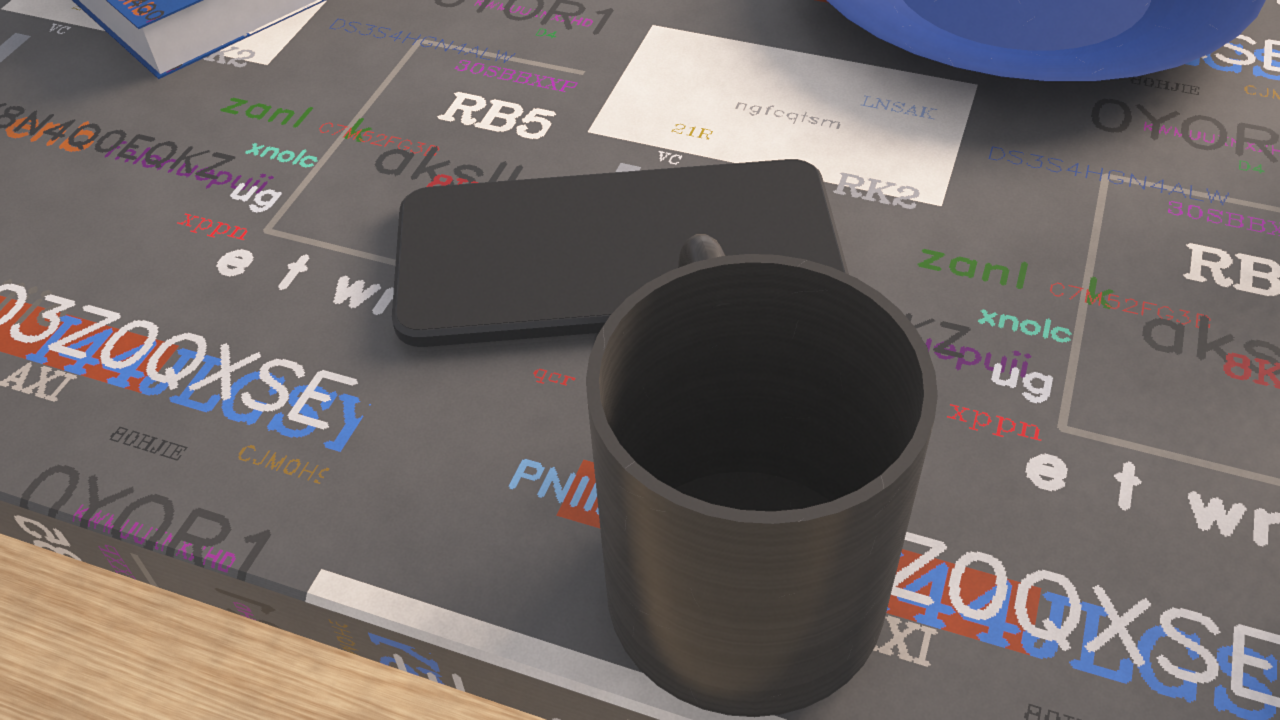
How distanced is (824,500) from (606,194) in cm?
15.0

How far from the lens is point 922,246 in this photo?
0.434 m

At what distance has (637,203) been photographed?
17.38 inches

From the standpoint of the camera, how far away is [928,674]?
1.072 ft

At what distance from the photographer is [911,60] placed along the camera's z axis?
507 millimetres

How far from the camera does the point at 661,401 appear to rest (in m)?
0.329

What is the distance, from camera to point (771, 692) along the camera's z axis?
12.20 inches

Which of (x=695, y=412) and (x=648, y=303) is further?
(x=695, y=412)

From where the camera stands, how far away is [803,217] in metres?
0.434

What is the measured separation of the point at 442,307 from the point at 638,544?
159mm

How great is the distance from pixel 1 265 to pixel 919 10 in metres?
0.381

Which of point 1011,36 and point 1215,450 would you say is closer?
point 1215,450

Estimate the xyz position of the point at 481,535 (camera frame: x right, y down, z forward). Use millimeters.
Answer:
(-47, 52, 360)

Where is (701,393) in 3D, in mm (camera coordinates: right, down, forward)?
(17, 9, 336)

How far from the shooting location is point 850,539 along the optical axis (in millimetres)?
263

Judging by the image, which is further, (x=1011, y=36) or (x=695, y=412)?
(x=1011, y=36)

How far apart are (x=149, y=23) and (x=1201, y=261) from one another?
41.8 cm
